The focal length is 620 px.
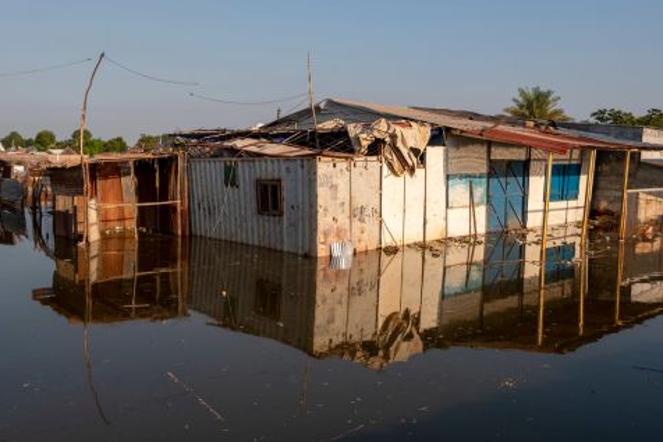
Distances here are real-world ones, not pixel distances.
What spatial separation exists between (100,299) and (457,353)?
275 inches

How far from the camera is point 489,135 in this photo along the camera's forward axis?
18.1m

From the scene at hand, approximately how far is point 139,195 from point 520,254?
509 inches

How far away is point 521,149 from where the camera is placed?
2164 centimetres

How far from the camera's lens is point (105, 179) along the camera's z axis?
20815 millimetres

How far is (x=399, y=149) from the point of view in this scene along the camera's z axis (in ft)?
56.4

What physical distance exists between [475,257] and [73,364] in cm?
1154

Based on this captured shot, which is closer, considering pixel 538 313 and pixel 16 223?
pixel 538 313

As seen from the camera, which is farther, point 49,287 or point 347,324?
point 49,287

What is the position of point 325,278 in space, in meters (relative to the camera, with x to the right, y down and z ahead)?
(-0.15, 1.27, 13.77)

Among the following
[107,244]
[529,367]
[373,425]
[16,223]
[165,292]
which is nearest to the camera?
[373,425]

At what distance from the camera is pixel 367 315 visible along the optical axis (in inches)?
433

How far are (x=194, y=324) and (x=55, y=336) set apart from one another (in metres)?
2.21

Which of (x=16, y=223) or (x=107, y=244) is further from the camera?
(x=16, y=223)

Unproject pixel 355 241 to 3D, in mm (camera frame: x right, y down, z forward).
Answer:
(638, 559, 16608)

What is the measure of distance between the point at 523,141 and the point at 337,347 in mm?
11235

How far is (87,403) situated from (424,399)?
3918mm

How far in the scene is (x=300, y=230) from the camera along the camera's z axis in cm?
1619

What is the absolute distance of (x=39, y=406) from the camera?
6855 mm

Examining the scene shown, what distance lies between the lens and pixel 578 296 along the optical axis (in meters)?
12.9

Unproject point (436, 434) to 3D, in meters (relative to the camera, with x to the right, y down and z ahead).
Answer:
(1.08, 2.20, 6.47)

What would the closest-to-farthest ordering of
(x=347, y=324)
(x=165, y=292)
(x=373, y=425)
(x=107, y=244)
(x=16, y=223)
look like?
(x=373, y=425) → (x=347, y=324) → (x=165, y=292) → (x=107, y=244) → (x=16, y=223)

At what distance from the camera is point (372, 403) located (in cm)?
718
